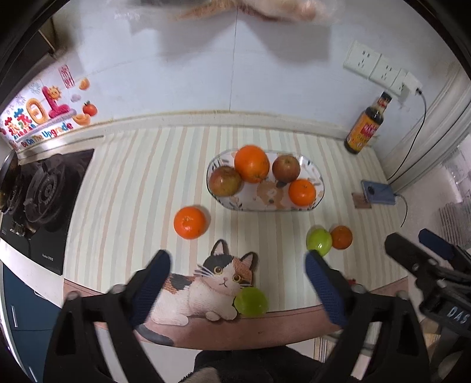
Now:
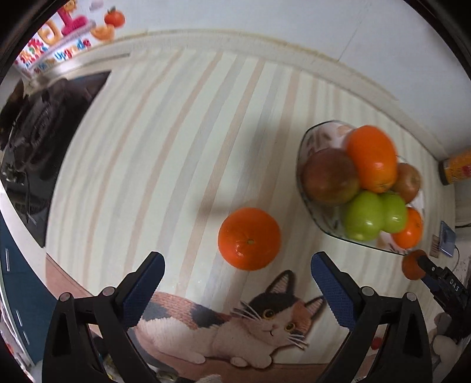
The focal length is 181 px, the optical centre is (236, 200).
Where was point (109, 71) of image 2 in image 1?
[92, 149]
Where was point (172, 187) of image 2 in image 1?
[148, 210]
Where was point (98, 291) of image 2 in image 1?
[108, 289]
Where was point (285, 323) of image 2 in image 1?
[231, 275]
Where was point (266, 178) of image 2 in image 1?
[196, 194]
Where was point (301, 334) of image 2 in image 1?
[248, 283]
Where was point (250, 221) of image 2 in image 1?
[185, 210]
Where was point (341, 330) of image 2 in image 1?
[282, 279]
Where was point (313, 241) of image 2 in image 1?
[231, 219]
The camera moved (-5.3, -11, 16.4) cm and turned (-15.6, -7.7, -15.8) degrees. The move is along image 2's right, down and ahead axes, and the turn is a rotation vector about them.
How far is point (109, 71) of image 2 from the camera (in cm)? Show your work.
Same point in image 1: (92, 149)
Lens distortion: too large to triangulate
Estimated depth ≈ 24.4 cm
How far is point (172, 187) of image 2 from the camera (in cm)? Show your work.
Same point in image 1: (148, 210)
Lens distortion: too large to triangulate
Estimated depth ≈ 21.3 cm
